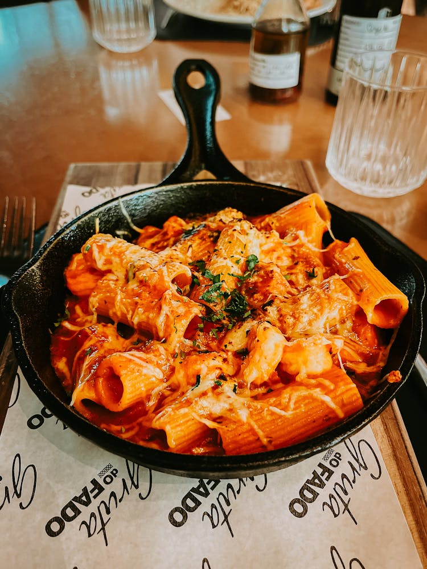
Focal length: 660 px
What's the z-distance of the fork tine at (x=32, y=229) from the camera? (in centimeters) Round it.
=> 40 centimeters
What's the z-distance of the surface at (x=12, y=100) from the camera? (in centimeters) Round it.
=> 55 centimeters
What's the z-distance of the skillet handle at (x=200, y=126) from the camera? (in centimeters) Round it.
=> 37 centimeters
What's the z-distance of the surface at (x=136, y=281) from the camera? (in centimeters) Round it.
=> 29 centimeters
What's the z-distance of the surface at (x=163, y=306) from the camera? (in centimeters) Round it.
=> 28 centimeters
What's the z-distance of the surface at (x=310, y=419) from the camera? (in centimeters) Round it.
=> 26 centimeters
